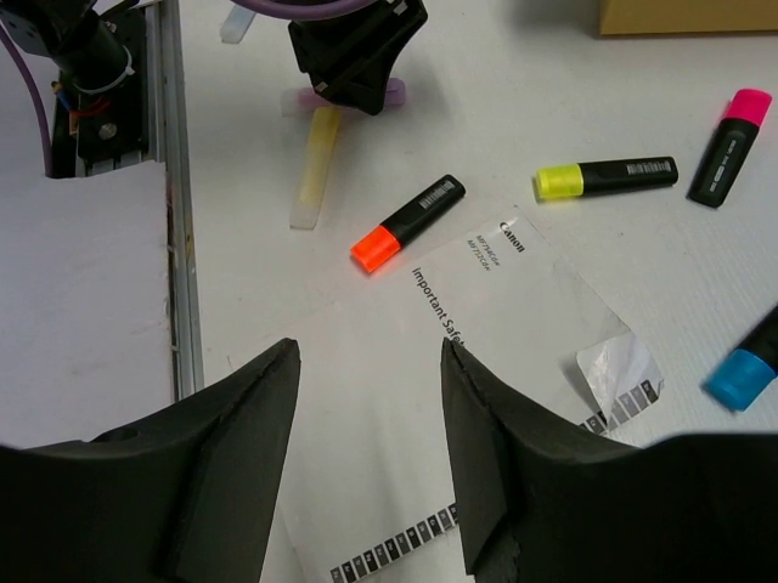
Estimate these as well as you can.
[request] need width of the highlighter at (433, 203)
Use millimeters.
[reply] 26 millimeters.
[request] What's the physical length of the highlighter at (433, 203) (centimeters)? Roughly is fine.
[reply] 11 centimeters.
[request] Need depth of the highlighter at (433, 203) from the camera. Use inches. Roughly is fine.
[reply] 15 inches.
